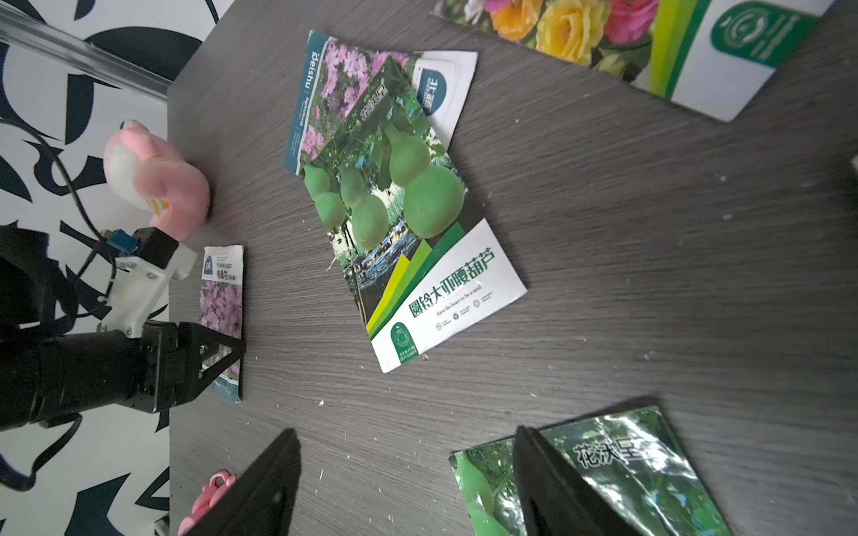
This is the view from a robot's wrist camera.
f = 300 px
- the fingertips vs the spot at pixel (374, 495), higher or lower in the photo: Higher
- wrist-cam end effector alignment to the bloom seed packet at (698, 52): Right 4.3 inches, then up 4.2 inches
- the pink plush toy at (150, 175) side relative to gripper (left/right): Left
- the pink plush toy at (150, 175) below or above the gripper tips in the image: Above
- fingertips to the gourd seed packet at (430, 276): 4.3 inches
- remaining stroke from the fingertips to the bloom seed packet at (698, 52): 3.1 inches
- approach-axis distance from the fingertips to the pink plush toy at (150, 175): 11.3 inches
